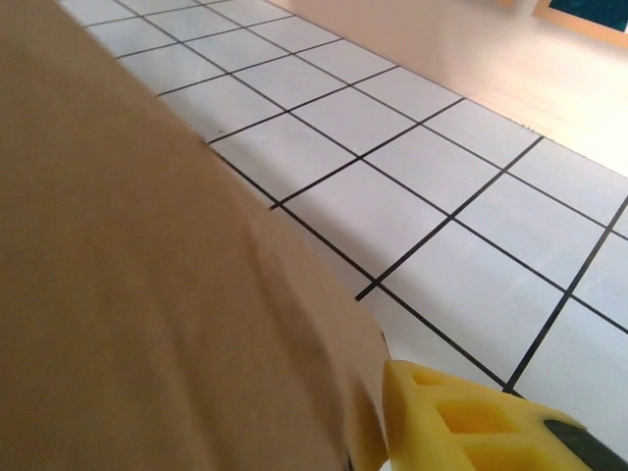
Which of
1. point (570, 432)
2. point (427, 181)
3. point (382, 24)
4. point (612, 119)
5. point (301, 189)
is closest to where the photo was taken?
point (570, 432)

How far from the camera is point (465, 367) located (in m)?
0.230

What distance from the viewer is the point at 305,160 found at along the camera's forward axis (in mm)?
348

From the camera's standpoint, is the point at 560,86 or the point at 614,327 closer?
the point at 614,327

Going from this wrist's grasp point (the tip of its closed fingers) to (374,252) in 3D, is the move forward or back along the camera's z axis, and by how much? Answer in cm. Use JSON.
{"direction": "forward", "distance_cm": 19.0}

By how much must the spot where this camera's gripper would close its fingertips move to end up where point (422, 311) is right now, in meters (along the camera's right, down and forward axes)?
(0.069, 0.013, 0.161)

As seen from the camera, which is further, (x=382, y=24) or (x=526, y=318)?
(x=382, y=24)

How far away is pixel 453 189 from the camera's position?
344mm

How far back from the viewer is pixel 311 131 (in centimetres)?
38.1

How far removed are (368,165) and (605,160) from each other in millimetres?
252

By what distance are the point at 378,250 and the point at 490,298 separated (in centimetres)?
8.3

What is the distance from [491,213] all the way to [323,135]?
0.169 meters

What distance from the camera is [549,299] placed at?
271mm

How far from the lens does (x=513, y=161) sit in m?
0.384

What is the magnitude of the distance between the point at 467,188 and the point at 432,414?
313 mm

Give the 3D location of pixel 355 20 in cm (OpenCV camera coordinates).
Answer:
(5.7, -29.7, 52.0)

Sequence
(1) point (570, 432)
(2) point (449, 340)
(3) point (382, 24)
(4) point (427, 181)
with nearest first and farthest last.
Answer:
1. (1) point (570, 432)
2. (2) point (449, 340)
3. (4) point (427, 181)
4. (3) point (382, 24)

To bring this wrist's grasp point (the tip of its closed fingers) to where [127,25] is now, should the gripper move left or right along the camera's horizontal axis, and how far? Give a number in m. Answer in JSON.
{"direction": "left", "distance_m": 0.247}

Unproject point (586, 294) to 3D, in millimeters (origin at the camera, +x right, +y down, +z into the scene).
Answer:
(197, 40, 278)

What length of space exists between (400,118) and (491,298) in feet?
0.753

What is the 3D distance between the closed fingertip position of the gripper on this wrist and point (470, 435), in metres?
0.041

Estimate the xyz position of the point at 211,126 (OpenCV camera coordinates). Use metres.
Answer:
(-0.098, -0.108, 0.369)

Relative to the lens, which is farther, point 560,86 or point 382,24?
point 382,24

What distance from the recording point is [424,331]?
24.4 cm

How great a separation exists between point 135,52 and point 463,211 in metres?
0.412

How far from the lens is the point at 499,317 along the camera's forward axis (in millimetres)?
257

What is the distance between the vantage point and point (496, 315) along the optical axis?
10.13 inches
